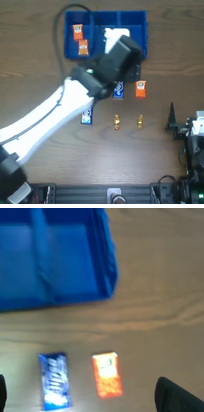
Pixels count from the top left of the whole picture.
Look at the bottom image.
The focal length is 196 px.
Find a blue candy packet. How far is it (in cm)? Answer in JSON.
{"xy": [55, 380], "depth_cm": 26.1}
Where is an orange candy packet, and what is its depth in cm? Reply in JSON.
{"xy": [106, 374], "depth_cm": 28.4}
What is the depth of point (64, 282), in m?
0.30
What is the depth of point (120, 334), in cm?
30.5
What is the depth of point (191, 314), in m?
0.34
